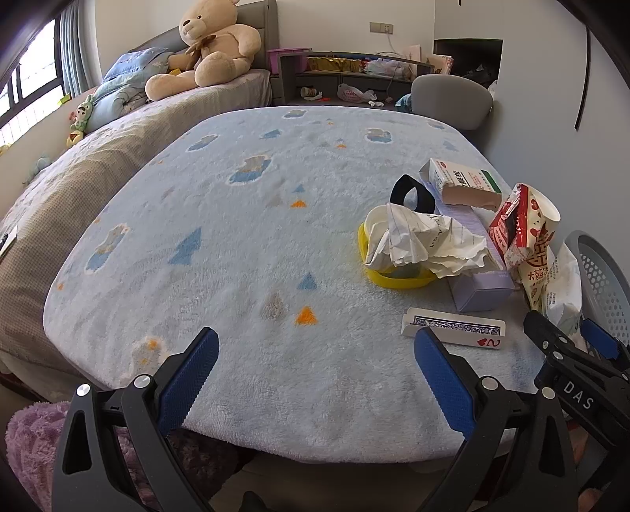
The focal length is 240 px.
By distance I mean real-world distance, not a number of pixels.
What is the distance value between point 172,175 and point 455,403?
43.3 cm

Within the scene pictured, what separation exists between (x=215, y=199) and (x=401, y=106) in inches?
39.25

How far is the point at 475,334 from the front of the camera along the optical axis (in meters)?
0.14

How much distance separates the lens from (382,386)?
0.443ft

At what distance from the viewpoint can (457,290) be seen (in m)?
0.17

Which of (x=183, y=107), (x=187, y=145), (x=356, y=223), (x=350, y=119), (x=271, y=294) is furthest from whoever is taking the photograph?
(x=183, y=107)

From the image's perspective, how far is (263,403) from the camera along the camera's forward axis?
0.13 metres

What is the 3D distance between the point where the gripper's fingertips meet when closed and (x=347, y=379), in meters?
0.04

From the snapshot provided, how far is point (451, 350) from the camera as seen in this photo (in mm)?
146

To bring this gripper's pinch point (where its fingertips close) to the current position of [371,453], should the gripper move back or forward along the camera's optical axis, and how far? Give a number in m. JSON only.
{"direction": "back", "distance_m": 0.023}

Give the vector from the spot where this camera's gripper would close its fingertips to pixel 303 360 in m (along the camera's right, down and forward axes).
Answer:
(-0.008, 0.024, 0.018)

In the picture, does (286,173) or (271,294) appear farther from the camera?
(286,173)

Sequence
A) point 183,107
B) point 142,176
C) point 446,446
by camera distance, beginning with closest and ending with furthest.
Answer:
point 446,446
point 142,176
point 183,107

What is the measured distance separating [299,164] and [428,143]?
0.26 m

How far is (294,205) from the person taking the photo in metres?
0.25

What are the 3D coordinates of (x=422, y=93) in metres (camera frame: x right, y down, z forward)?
(0.401, -0.664, 0.674)

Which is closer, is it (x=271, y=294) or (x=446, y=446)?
(x=446, y=446)

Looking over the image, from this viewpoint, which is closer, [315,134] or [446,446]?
[446,446]

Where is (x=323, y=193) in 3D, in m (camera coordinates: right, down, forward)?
(0.007, -0.085, 0.264)

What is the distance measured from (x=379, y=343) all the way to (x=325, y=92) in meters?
1.57

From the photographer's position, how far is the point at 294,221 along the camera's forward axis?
233mm

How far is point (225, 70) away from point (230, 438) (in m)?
1.28

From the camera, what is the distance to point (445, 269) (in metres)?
0.14

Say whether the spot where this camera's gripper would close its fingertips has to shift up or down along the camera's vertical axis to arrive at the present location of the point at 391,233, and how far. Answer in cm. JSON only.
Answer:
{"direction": "up", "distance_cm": 5.6}

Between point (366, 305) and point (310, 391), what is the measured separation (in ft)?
0.24

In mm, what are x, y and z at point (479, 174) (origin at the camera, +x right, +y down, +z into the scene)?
(167, -97, 194)

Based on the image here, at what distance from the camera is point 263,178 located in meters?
0.29
